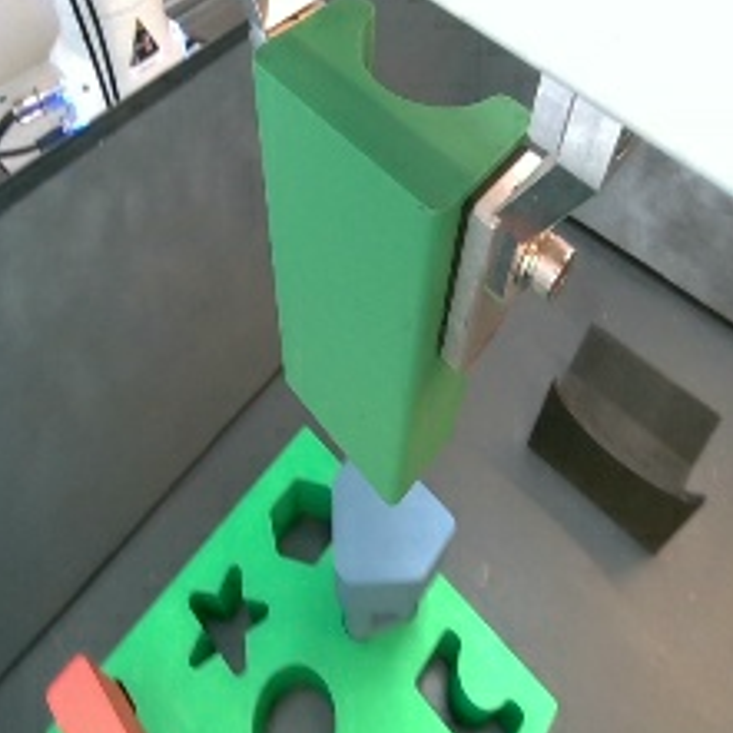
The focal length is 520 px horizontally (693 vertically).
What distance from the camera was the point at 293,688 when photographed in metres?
0.378

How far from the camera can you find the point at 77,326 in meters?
0.396

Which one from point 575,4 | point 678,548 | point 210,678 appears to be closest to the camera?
point 575,4

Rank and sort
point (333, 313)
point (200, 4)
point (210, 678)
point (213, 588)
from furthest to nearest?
point (200, 4) → point (213, 588) → point (210, 678) → point (333, 313)

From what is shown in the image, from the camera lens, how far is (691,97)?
0.065 metres

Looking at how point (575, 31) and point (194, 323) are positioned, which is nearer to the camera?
point (575, 31)

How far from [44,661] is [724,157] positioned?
468 millimetres

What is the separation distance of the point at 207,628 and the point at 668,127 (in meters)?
0.401

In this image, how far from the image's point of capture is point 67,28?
0.533 metres

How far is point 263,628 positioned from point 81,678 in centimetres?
11.2

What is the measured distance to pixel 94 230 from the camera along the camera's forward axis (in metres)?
0.401

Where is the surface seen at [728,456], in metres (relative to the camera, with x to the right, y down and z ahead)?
(0.325, 0.060, 0.477)

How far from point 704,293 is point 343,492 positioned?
1.499 ft

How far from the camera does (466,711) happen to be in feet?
1.166

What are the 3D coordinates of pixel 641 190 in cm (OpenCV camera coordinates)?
(29.8, -14.3, 56.7)

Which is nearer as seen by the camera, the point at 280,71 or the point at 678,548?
the point at 280,71

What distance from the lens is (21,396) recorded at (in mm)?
375

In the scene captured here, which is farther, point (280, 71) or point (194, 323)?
point (194, 323)

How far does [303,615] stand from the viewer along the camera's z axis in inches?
14.00

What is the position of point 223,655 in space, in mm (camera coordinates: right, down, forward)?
(-107, 162, 385)

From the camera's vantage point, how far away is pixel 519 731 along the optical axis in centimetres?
33.2

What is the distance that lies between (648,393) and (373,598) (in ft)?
1.071

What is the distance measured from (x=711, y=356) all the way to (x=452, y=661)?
1.181 feet
